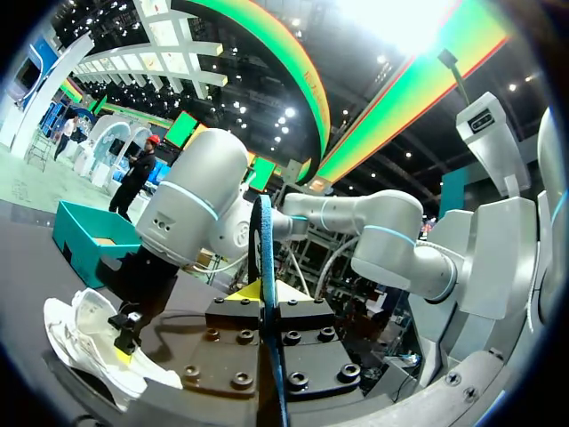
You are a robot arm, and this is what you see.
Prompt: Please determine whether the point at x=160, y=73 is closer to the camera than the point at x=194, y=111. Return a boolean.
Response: true

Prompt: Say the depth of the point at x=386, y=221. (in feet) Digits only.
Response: 1.0

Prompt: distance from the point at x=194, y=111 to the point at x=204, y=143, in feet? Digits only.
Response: 25.8

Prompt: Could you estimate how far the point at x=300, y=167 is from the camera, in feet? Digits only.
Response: 22.9

